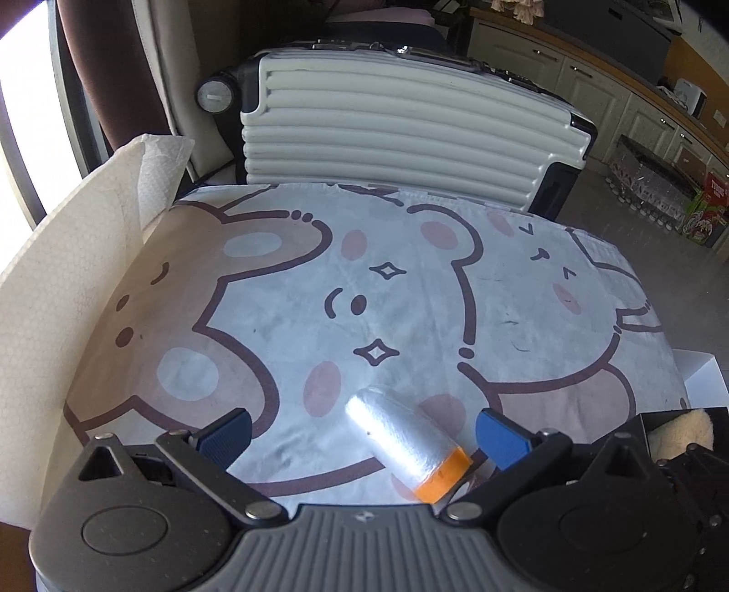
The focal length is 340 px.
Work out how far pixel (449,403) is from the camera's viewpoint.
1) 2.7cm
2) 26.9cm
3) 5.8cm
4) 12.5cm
2)
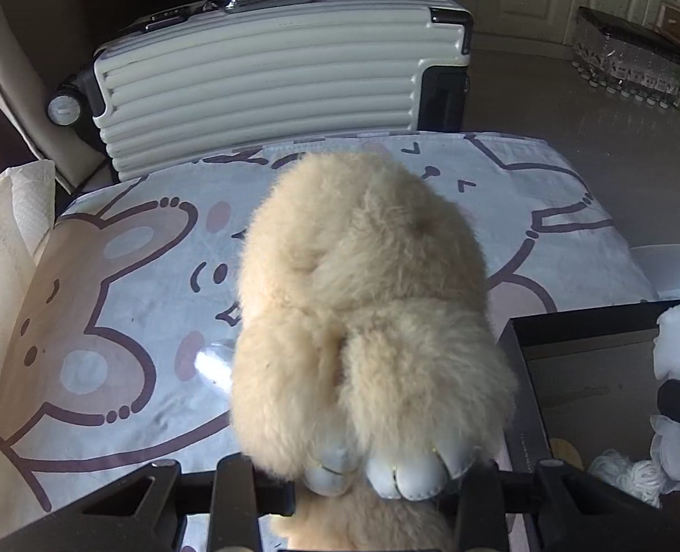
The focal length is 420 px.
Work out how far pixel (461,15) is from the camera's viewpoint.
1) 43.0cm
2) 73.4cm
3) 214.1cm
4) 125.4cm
1)
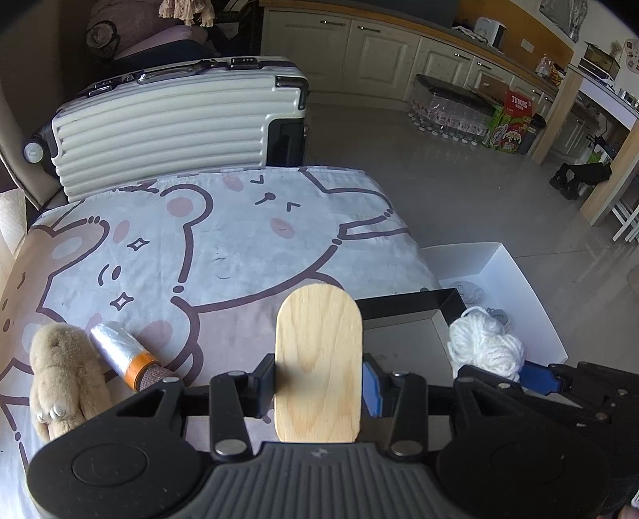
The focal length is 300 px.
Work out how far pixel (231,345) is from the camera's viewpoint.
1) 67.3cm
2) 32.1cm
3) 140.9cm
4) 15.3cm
2)
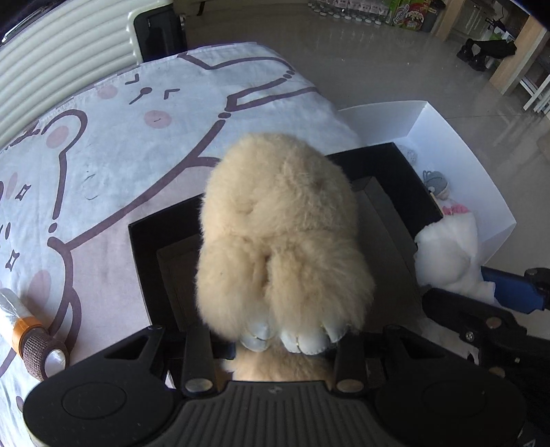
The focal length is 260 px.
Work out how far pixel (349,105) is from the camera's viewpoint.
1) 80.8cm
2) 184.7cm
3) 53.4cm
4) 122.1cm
3)
